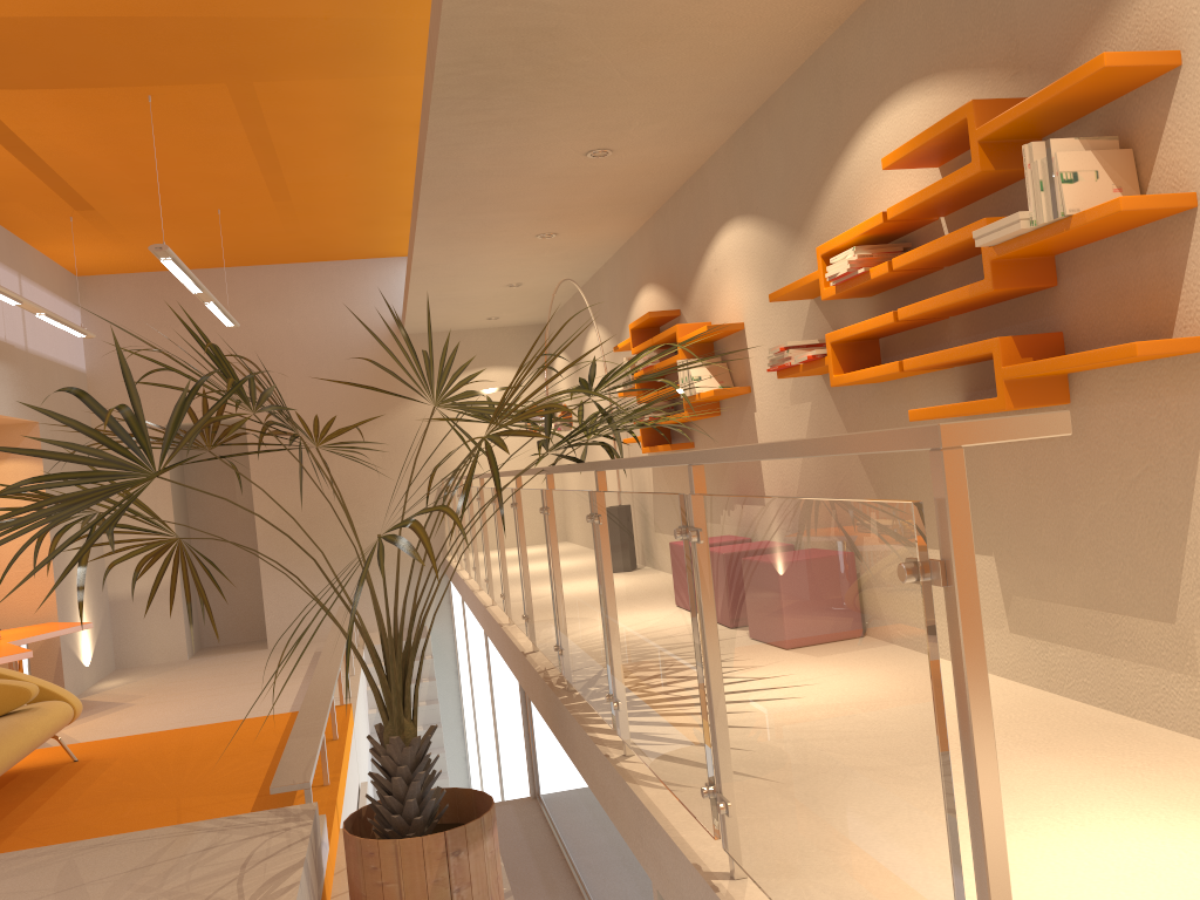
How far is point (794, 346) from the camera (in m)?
4.68
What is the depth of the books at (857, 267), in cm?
399.4
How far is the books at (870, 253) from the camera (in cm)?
401.0
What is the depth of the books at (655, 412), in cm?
732.9
